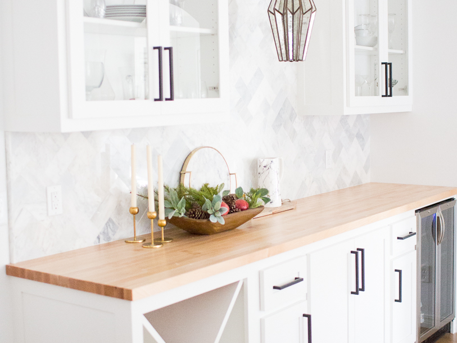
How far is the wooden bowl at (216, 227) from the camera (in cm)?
265.2
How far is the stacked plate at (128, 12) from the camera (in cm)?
225.4
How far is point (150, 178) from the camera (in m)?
2.371
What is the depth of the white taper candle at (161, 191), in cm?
241.2
